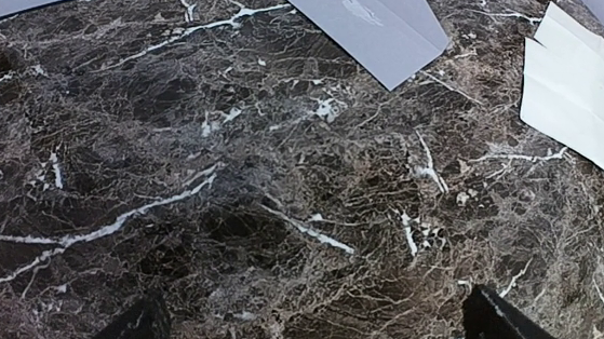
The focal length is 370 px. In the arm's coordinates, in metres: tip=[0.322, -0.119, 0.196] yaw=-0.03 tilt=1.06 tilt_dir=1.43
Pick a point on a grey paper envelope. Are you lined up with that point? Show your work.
Grey paper envelope: pixel (367, 4)
Spot straight below the gripper: (271, 336)
Error right in the picture ≈ 0.106 m
Error up in the picture ≈ 0.380 m
Picture right, in the arm's axes = (cos(yaw), sin(yaw)) = (cos(-0.03), sin(-0.03)) = (1.000, -0.030)
Picture up, in the arm's axes = (-sin(yaw), cos(yaw)) = (0.030, 1.000)
Move = error right * picture right + error up * picture up = 0.106 * (1.000, -0.030) + 0.380 * (0.030, 1.000) = (0.117, 0.377) m
Target = tip + move = (0.322, -0.119) + (0.117, 0.377) = (0.439, 0.258) m
Length of the move = sqrt(0.117^2 + 0.377^2) = 0.395 m
Lined up (within 0.02 m)? 0.395 >= 0.02, so no
